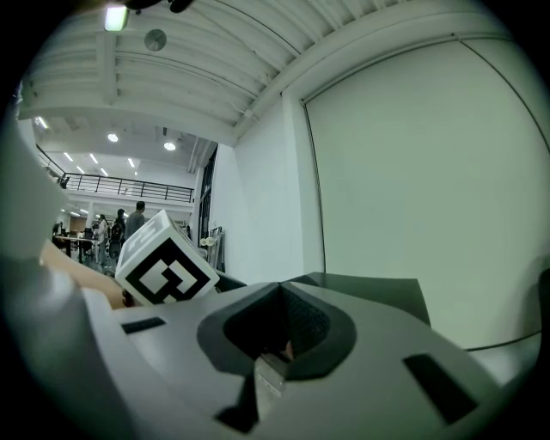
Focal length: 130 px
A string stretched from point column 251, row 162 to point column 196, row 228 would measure 5.47 m.
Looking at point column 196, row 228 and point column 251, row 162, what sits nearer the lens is point column 251, row 162.
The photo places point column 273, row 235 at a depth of 1.05 m.
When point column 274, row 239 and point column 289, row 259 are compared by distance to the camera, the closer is point column 289, row 259.
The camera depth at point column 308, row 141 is 1.03 m.
